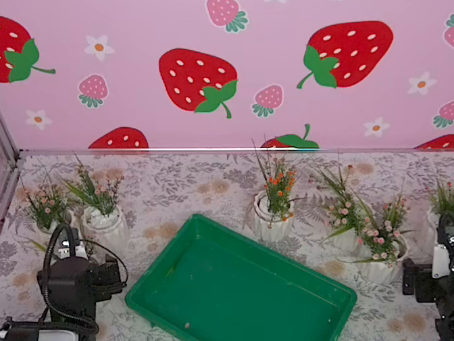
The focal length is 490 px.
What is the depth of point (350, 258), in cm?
104.4
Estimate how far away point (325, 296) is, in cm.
96.8
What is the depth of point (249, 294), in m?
0.994
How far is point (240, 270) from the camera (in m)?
1.019
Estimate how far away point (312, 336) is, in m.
0.873
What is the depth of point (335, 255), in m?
1.047
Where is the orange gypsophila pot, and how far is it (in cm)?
(273, 208), 104.3 cm
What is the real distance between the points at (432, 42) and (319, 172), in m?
0.369
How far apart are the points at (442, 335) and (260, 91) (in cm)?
65.4
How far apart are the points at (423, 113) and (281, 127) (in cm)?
34.4
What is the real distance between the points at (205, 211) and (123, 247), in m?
0.203
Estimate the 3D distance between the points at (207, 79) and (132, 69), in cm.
16.7
